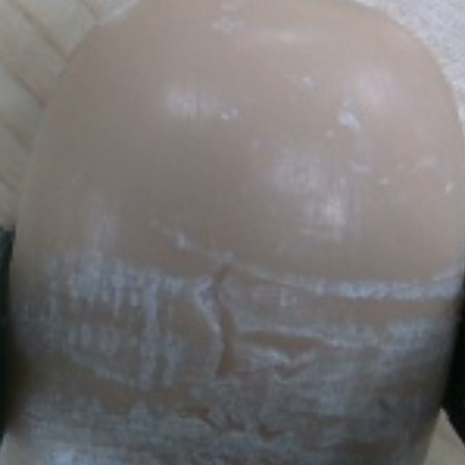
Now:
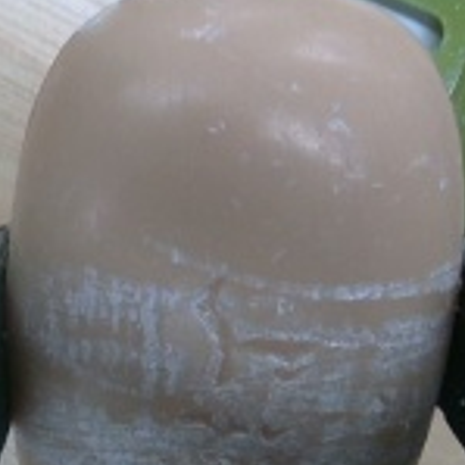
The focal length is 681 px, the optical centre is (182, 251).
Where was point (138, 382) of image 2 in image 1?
moved
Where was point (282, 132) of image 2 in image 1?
moved
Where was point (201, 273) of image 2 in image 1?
moved
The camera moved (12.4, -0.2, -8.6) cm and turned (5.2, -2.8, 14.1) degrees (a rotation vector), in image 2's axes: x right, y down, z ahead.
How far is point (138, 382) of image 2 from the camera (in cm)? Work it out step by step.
Match in image 1: it moved, so can't triangulate
Depth ~ 7.2 cm
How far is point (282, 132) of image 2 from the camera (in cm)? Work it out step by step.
Match in image 1: it moved, so can't triangulate
Depth ~ 5.8 cm
